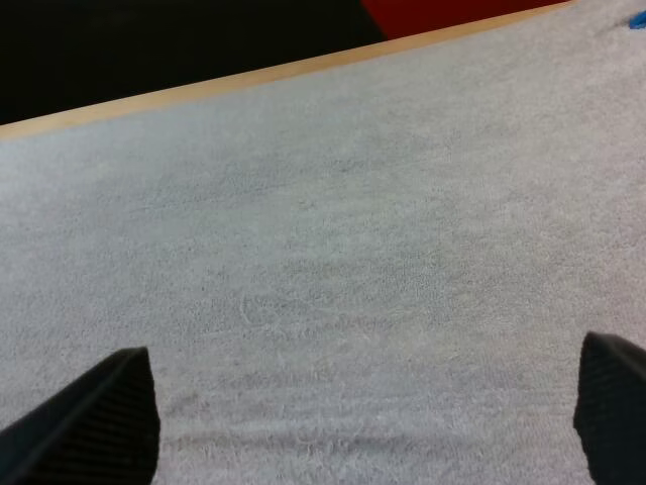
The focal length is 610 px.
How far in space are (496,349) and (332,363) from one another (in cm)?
10.4

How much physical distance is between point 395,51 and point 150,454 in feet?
2.113

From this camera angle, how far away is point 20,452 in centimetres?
7.1

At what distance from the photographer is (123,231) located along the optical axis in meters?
0.592

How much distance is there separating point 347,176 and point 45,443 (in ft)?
1.587

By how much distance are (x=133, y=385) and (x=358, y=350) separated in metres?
0.316

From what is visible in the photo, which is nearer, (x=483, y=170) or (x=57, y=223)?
(x=483, y=170)

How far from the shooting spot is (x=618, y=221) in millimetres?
417

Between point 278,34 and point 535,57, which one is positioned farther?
point 278,34

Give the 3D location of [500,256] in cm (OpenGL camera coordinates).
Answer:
(11.8, -0.3, -42.7)

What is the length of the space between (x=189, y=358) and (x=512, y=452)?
234 millimetres

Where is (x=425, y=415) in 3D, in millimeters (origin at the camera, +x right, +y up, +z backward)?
(55, -95, -357)

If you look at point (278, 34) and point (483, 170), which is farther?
point (278, 34)

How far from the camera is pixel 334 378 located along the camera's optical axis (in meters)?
0.395

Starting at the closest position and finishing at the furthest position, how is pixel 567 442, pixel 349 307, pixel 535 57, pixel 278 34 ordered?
pixel 567 442, pixel 349 307, pixel 535 57, pixel 278 34

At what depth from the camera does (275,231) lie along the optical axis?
0.522m

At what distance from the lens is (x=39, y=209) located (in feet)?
2.193

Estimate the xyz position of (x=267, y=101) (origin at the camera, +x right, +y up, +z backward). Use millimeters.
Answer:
(-70, 168, -689)

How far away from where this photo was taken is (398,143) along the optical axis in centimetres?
55.7

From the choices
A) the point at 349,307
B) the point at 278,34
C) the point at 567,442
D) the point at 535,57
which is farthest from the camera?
the point at 278,34

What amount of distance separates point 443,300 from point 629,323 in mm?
112

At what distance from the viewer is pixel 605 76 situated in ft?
1.751

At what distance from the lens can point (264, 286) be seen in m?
0.478
